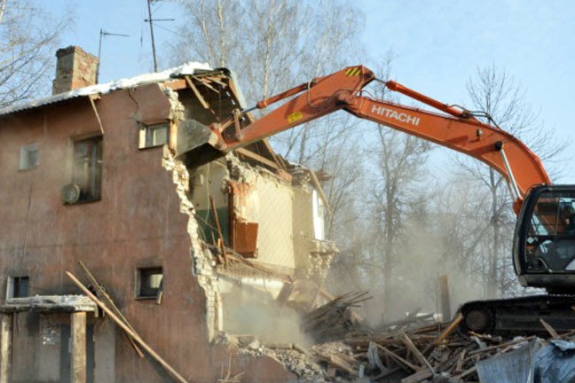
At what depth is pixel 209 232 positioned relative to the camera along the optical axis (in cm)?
1510

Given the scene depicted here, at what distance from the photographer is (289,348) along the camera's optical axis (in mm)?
11590

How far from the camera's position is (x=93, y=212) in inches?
535

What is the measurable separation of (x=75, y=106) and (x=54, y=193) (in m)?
2.06

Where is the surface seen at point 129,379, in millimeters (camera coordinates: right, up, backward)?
(-3130, -3744, -12282)

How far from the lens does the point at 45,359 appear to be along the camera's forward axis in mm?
13319

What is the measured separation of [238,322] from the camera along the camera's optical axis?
14054 mm

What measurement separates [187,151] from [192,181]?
8.44ft

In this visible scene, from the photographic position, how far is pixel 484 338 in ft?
35.6

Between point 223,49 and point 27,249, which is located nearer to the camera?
point 27,249

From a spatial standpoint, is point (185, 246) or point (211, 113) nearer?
point (185, 246)

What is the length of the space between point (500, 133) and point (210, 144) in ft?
18.4

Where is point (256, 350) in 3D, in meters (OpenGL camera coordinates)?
(-0.56, -2.91, -11.35)

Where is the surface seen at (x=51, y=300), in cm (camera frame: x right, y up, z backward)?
(-460, -212, -1203)

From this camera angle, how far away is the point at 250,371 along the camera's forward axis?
11119 mm

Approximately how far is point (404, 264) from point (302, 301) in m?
16.3

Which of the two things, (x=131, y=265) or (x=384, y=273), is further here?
(x=384, y=273)

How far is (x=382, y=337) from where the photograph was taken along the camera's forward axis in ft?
39.3

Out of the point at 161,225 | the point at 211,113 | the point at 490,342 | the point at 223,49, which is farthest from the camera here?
the point at 223,49

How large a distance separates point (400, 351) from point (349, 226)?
24257 millimetres

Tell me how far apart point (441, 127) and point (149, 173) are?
5998mm

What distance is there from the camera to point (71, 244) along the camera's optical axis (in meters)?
13.7

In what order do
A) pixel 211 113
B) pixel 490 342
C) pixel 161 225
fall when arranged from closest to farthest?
pixel 490 342, pixel 161 225, pixel 211 113
